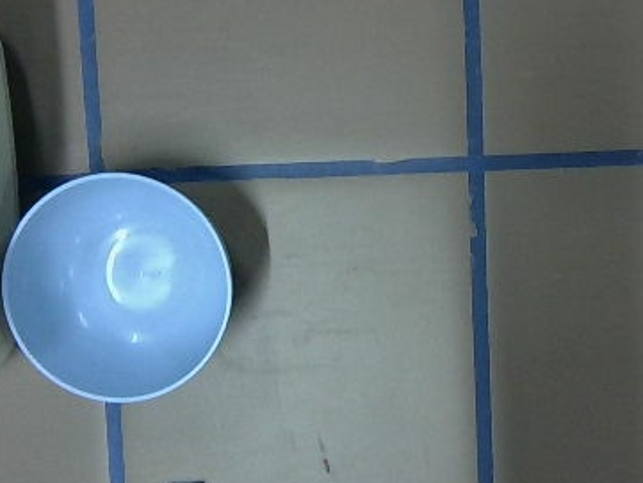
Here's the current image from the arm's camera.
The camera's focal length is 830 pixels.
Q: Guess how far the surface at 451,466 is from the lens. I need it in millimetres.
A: 536 millimetres
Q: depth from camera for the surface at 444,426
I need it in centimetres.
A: 53.4 centimetres
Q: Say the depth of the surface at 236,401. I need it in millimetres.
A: 550 millimetres
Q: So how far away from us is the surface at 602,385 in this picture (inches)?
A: 20.4 inches
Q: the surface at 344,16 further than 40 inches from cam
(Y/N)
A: N
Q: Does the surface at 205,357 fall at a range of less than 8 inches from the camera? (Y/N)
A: N
